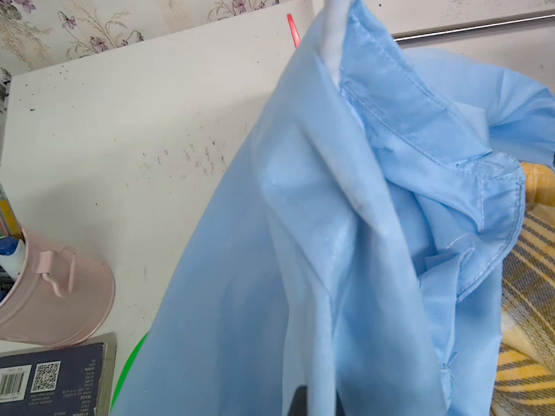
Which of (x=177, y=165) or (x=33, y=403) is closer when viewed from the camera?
(x=33, y=403)

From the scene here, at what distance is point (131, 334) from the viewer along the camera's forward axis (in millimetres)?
357

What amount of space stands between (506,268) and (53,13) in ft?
2.111

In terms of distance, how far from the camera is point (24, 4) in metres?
0.510

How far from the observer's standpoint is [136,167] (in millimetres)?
450

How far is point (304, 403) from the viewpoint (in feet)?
0.268

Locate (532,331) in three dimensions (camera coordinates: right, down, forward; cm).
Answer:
(14.3, 6.5, 16.4)

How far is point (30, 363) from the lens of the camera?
354 mm

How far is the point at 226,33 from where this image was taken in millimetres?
532

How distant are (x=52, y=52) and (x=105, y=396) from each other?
496 millimetres

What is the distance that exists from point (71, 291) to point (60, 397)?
103 mm

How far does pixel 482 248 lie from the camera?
0.521 feet

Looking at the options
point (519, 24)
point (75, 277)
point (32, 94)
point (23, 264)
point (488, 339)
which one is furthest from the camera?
point (32, 94)

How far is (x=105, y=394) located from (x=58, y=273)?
4.71 inches

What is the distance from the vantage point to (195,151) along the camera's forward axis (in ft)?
1.459

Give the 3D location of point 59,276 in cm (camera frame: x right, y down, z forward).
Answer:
(-18.4, 5.6, 30.7)

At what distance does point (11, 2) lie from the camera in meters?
0.504

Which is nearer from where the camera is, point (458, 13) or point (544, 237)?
point (544, 237)

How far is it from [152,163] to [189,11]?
26.4 centimetres

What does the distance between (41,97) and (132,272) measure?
32.2cm

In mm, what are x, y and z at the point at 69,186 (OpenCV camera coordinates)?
(-261, -25, 457)

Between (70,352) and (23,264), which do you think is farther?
(70,352)

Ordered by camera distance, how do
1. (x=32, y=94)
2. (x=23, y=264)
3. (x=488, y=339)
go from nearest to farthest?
(x=488, y=339)
(x=23, y=264)
(x=32, y=94)
